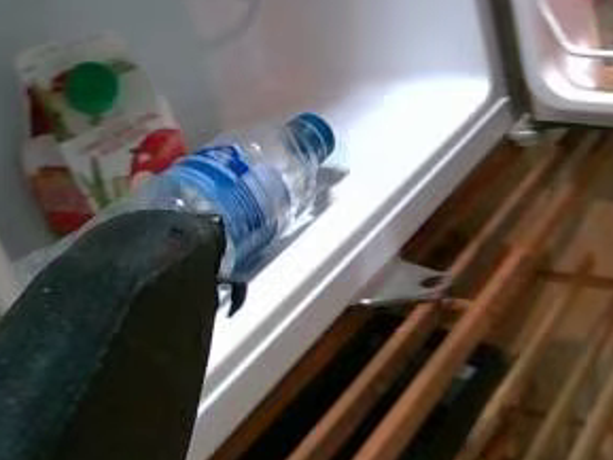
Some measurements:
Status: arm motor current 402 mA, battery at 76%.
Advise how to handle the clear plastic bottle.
Grip it gently around the middle, since thin plastic can crumple if squeezed too hard.
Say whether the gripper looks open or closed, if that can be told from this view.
Only one dark finger is clearly visible, so it can't be told for certain whether the gripper is open or closed.
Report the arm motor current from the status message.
402 mA
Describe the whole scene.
A clear plastic bottle with a blue cap and blue label lies on its side on a white surface inside what looks like a small fridge, near a carton with a green cap and red pictures on it. A dark gripper finger reaches in from the lower left. Outside the white compartment, on the right, there are brown wooden slats.
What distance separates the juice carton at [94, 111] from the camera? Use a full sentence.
The depth of the juice carton at [94, 111] is 478 millimeters.
